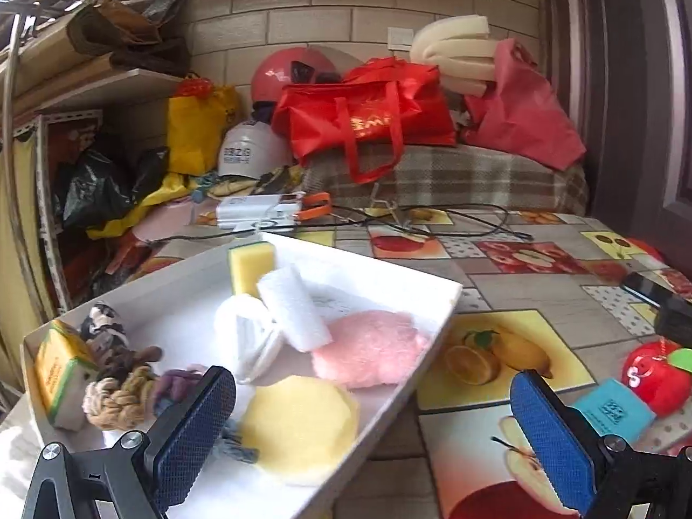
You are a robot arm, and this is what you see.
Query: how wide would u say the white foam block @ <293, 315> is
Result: My estimate is 2.5 cm.
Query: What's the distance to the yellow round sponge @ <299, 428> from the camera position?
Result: That's 15.3 cm.
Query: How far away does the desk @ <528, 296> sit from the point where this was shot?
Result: About 35.7 cm from the camera.
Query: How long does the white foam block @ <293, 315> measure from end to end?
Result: 5.4 cm.
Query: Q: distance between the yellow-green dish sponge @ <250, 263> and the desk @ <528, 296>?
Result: I'd say 30.0 cm.
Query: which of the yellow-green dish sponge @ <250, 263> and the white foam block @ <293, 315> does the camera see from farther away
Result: The yellow-green dish sponge is the farther one.
